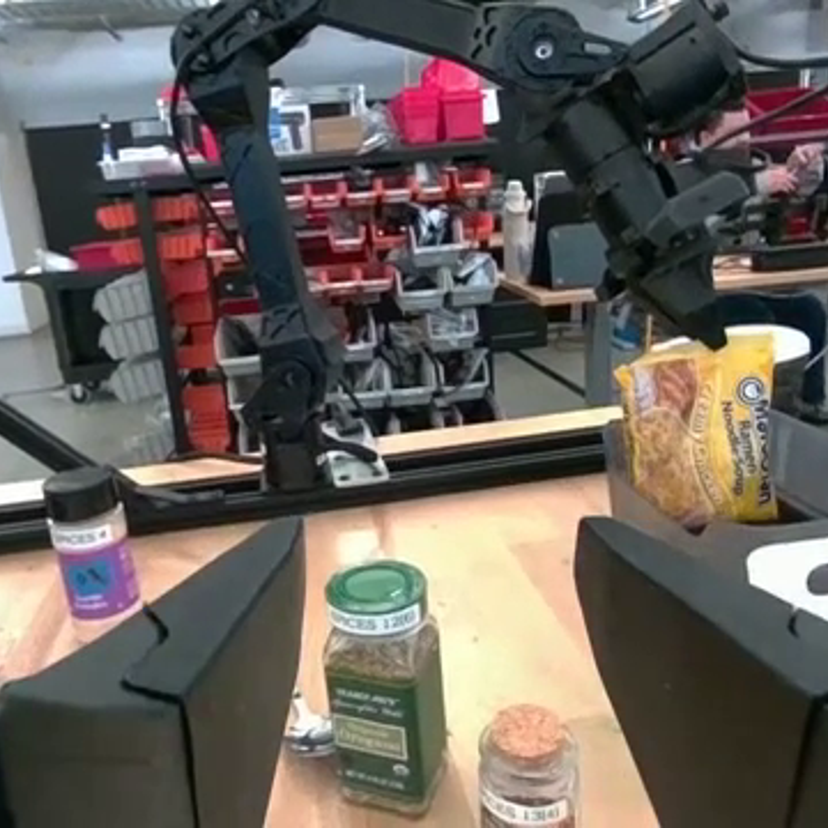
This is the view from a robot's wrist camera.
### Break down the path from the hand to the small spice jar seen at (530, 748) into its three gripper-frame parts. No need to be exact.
2 inches to the right / 7 inches down / 5 inches forward.

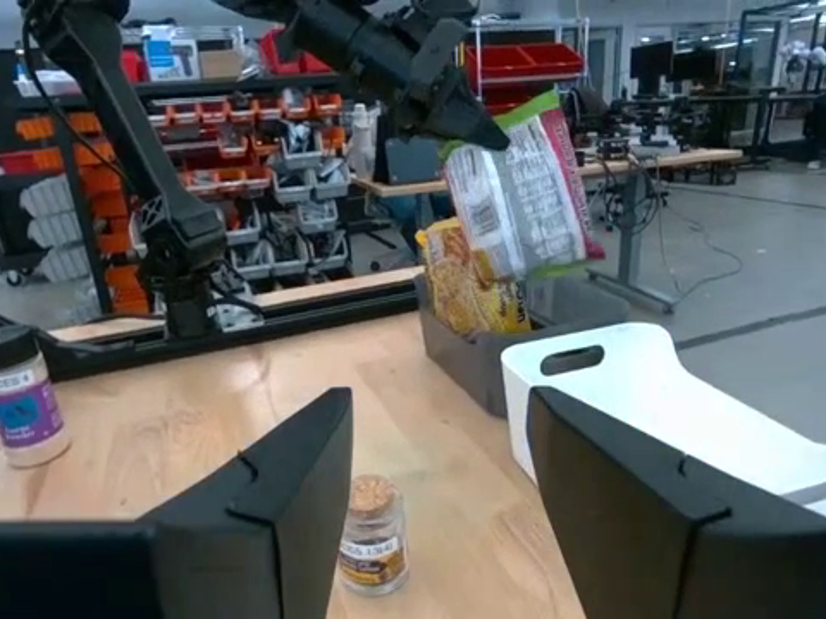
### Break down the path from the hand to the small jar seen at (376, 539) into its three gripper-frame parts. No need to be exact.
1 inch to the left / 6 inches down / 6 inches forward.

